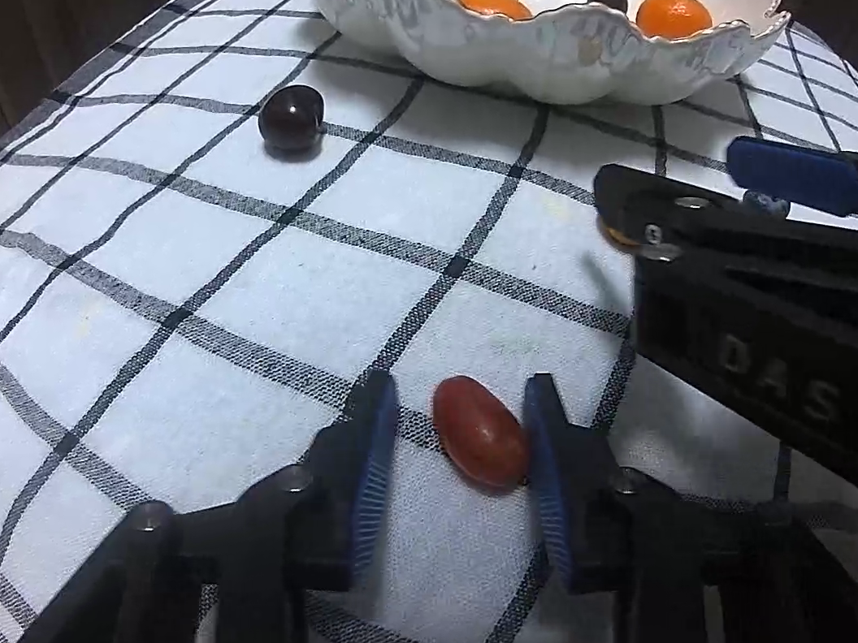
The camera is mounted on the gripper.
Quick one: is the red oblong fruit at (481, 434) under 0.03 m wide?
yes
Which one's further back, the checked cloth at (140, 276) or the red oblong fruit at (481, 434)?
checked cloth
